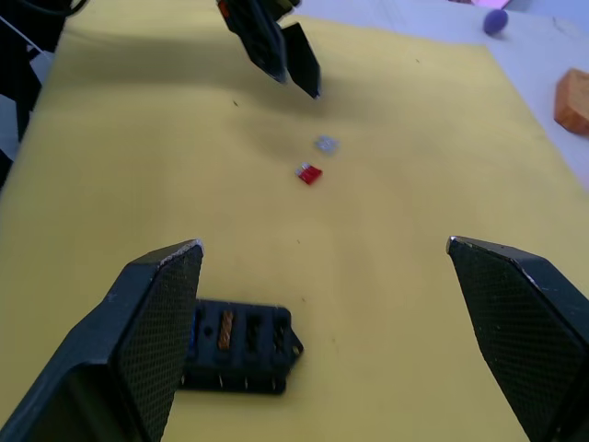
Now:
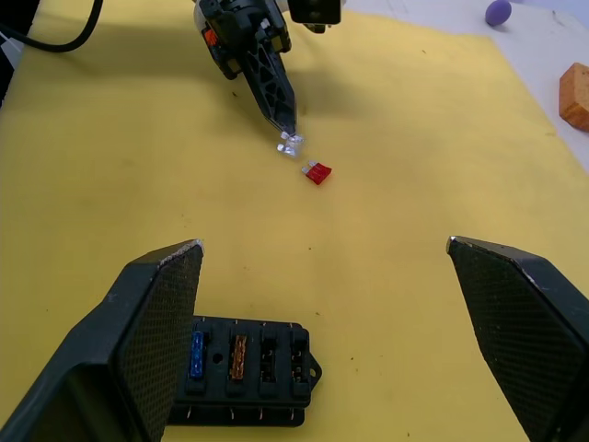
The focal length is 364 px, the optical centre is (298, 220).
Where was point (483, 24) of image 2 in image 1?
[480, 33]
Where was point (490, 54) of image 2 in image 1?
[484, 62]
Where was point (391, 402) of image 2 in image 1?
[366, 378]
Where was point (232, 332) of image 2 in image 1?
[221, 309]
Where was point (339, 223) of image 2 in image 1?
[326, 219]
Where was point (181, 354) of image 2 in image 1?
on the gripper
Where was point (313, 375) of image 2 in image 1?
[296, 352]
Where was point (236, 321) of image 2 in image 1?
[228, 304]
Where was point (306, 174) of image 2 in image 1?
[298, 175]
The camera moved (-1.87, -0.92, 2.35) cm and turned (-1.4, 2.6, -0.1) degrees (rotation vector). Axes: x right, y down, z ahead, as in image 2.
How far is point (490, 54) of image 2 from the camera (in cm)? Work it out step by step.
Same point in image 1: (484, 62)
Lens distortion: small
With the camera's turn undone = (484, 62) rotated by (1.4, -2.6, 0.1) degrees = (466, 55)
Shift in x = 466 - 490 = -24 px
Pixels from centre = 466 - 298 = 168 px
Depth = (focal length × move right - pixels from centre × move ahead) / shift = (364 × (-1.87) - 168 × 2.35) / (-24) = (-680.68 - 394.8) / (-24) = -1075.48 / (-24) = 44.8 cm
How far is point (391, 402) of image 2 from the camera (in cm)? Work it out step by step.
Same point in image 1: (366, 378)
Lens distortion: small
With the camera's turn undone = (366, 378) rotated by (1.4, -2.6, 0.1) degrees = (348, 367)
Shift in x = 348 - 391 = -43 px
Pixels from centre = 348 - 298 = 50 px
Depth = (focal length × move right - pixels from centre × move ahead) / shift = (364 × (-1.87) - 50 × 2.35) / (-43) = (-680.68 - 117.5) / (-43) = -798.18 / (-43) = 18.6 cm
